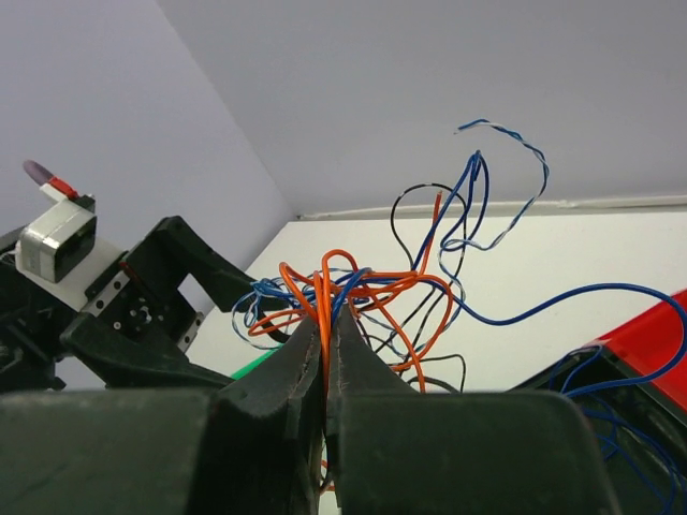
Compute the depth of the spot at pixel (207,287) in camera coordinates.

about 359 millimeters

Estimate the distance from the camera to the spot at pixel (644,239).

about 538 millimeters

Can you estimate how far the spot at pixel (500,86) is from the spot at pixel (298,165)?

about 478 millimeters

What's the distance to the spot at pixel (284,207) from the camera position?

about 1042 millimeters

